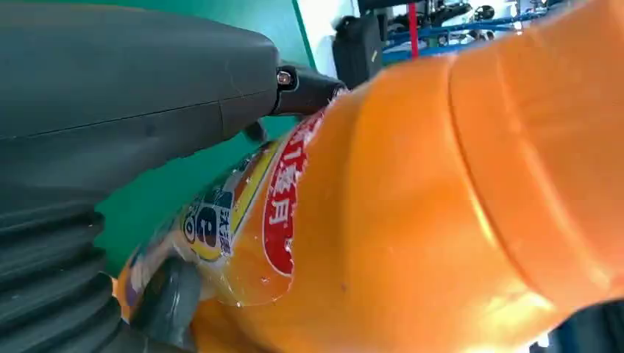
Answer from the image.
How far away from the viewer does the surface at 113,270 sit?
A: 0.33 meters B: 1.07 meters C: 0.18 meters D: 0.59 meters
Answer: A
